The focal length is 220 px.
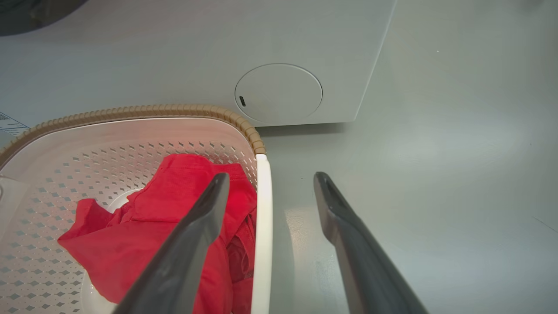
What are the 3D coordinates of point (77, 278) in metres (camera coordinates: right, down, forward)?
(-0.235, 0.123, 0.238)

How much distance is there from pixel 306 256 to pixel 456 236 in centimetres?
19.1

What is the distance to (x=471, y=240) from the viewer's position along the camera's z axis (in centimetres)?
25.9

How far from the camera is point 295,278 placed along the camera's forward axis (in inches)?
9.91

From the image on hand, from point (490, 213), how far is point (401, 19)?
1.424ft

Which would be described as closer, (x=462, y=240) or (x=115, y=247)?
(x=115, y=247)

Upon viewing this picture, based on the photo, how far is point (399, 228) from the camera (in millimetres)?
275

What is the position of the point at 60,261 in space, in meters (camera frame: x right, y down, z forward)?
(-0.250, 0.101, 0.233)

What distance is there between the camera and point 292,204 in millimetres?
300

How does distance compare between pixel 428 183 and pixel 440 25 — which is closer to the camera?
pixel 428 183

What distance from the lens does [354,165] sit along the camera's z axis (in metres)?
0.32

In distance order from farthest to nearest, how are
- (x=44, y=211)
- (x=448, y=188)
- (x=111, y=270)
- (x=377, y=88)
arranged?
(x=377, y=88) > (x=448, y=188) > (x=44, y=211) > (x=111, y=270)

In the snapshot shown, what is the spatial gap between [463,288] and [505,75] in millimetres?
388

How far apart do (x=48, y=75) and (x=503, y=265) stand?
0.58 meters

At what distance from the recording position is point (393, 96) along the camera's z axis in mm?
366

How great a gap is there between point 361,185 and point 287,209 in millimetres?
112

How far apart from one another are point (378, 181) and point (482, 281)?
0.16 meters

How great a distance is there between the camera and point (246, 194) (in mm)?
207

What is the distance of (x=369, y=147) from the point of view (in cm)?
33.2

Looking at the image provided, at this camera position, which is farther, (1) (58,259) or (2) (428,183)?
(2) (428,183)

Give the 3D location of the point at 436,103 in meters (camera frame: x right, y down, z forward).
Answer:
(0.264, -0.119, 0.355)

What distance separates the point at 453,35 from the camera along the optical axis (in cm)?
42.2

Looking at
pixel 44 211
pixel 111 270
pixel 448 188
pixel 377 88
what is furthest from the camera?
pixel 377 88
